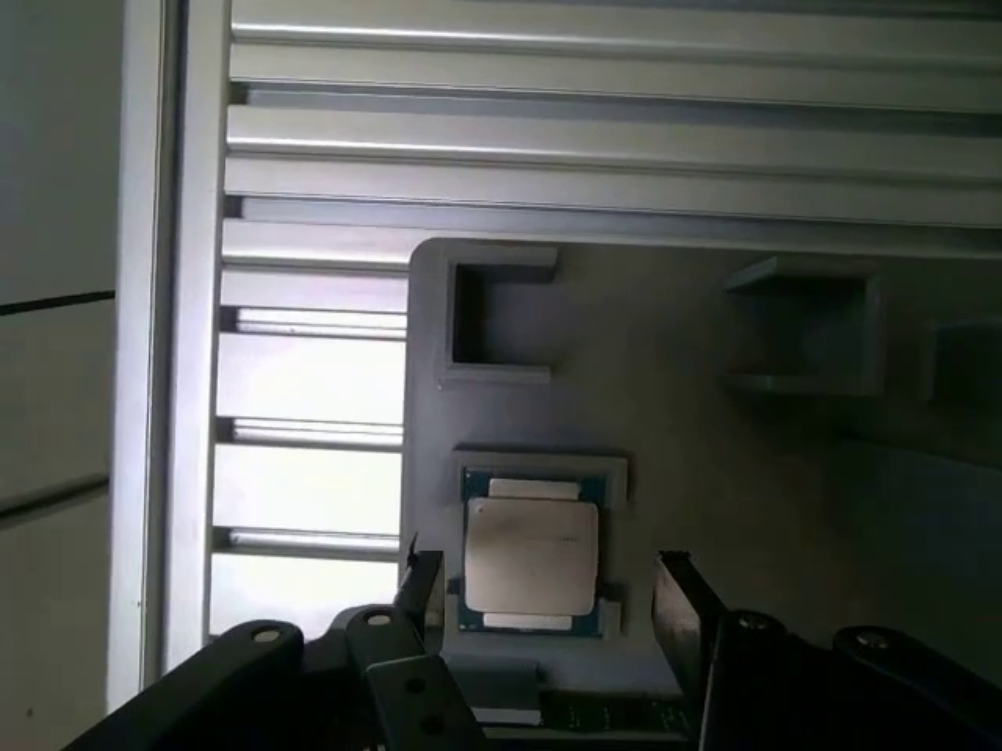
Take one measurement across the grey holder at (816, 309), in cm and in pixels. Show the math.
True span ≈ 3.8 cm
Edge pixels: (804, 393), (806, 258)
Span in the image = sqrt((806 - 804)^2 + (393 - 258)^2) = 135 px
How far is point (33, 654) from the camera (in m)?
1.090
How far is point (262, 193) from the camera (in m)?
0.217
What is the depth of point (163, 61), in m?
0.215
